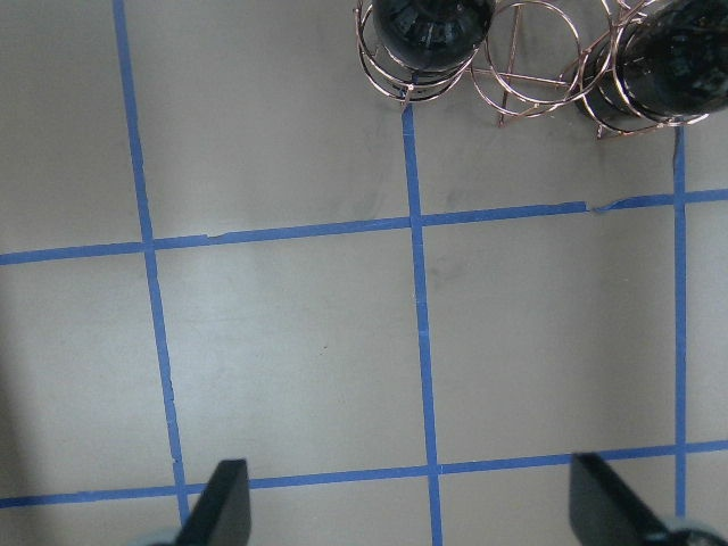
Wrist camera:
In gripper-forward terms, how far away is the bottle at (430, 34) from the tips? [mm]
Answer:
148mm
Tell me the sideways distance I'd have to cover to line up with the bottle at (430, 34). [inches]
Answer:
right by 0.9in
